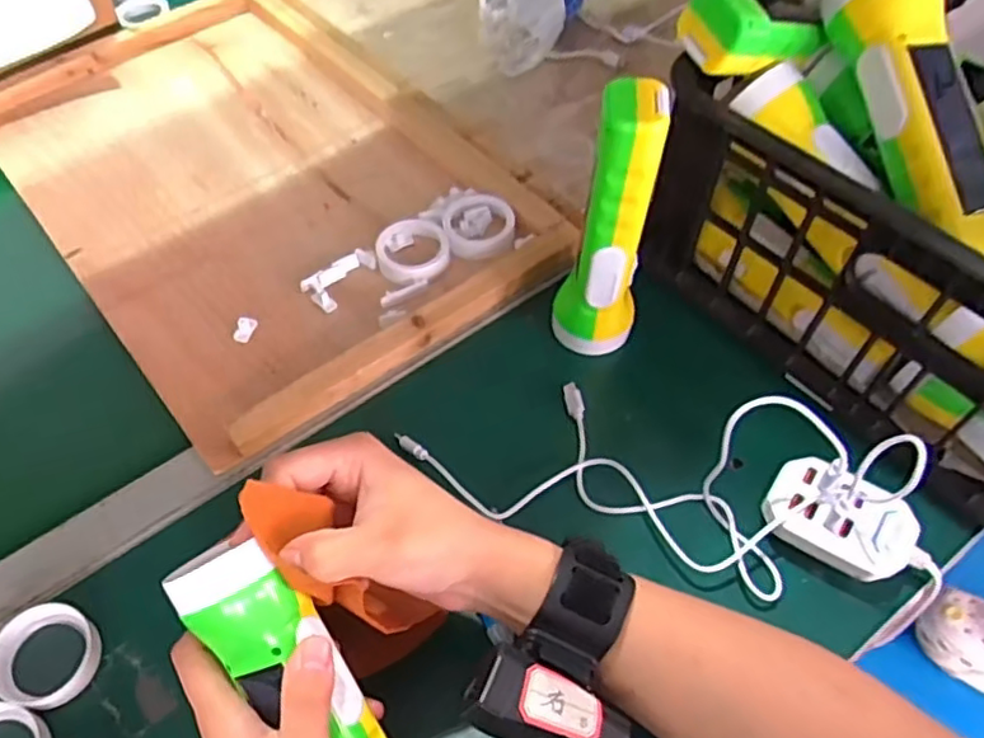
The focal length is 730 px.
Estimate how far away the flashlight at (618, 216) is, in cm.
43.0
